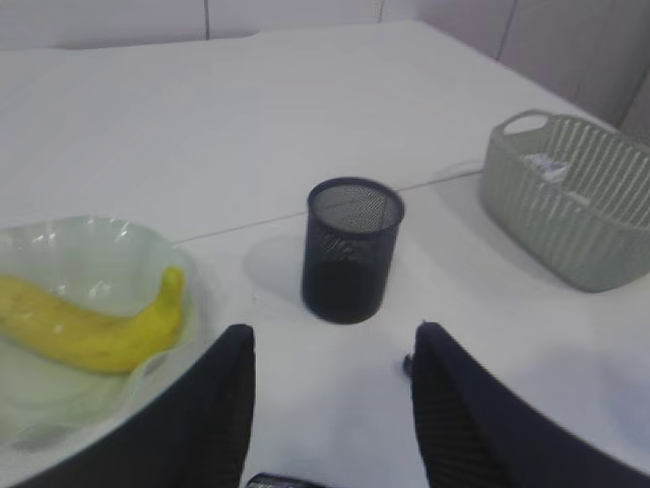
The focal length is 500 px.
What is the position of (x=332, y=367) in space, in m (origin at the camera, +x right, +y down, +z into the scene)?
(0.006, 0.116, 0.413)

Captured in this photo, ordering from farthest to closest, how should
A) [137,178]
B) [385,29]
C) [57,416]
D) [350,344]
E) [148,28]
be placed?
[385,29] → [148,28] → [137,178] → [350,344] → [57,416]

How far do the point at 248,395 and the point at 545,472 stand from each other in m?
0.064

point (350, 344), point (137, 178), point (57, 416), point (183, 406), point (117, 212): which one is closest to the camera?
point (183, 406)

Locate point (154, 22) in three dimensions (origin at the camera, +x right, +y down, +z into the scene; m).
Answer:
(-0.331, -0.397, 0.978)

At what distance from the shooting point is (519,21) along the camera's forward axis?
1.413 m

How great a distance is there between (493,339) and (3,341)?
412mm

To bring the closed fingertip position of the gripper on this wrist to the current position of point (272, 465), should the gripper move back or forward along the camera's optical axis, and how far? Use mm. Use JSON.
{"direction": "forward", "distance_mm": 225}

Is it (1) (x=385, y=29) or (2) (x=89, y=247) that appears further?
(1) (x=385, y=29)

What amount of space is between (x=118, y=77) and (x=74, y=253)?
0.480 meters

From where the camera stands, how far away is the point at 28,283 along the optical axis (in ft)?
1.350

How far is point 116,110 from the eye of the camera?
0.739m

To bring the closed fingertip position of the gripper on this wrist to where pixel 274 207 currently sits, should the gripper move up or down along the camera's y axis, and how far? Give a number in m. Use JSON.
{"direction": "up", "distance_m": 0.054}

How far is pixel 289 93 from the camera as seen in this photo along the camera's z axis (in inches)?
32.98

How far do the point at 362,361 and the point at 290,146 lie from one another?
1.199ft

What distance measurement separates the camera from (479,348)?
0.444 m

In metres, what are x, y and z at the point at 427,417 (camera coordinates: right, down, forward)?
(0.022, 0.040, 0.106)

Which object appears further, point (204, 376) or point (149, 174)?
point (149, 174)

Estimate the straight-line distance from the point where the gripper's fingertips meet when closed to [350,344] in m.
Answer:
0.321

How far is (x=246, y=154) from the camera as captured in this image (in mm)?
670

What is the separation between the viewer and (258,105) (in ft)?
2.601

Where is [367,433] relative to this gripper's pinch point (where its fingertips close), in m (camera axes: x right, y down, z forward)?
(0.029, 0.120, 0.249)

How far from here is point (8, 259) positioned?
429 millimetres

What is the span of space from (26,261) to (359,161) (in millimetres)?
408

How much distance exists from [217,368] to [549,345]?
1.417 feet

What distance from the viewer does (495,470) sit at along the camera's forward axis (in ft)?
0.228

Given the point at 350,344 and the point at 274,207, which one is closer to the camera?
the point at 350,344
